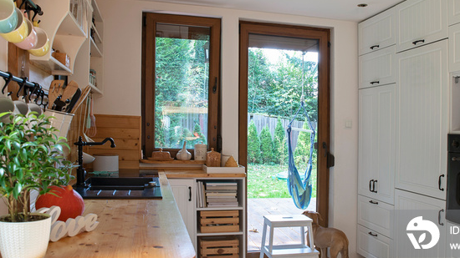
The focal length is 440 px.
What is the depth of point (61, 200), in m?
1.581
